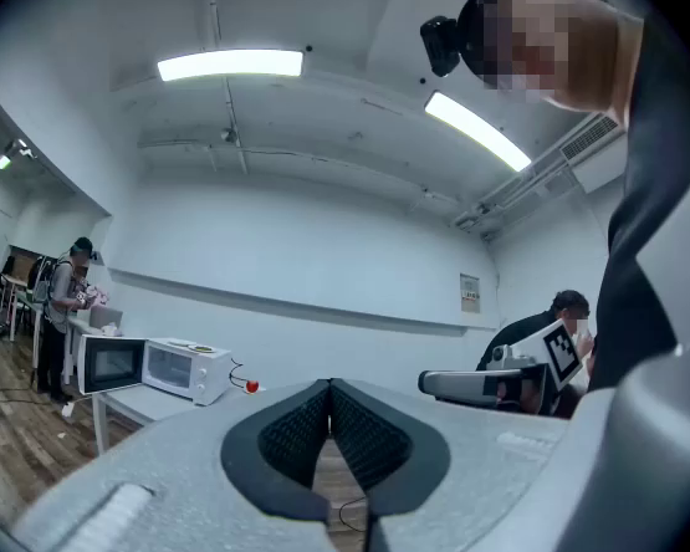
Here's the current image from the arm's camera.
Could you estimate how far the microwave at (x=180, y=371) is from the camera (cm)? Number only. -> 85.0
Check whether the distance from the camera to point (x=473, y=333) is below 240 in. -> Yes
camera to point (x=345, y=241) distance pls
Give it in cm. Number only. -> 224.9
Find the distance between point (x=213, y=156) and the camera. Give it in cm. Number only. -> 186.2
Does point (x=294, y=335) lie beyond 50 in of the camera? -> Yes
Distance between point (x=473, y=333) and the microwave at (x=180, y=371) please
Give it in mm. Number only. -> 3406
